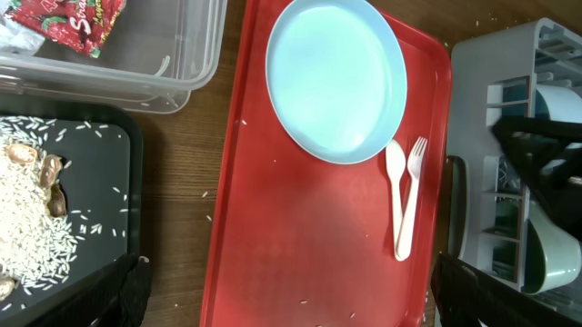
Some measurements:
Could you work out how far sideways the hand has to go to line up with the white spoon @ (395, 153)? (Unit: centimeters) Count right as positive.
13.0

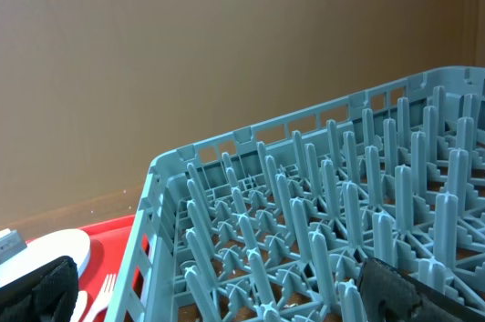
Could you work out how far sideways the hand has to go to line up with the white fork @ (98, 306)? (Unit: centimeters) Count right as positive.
-14.2

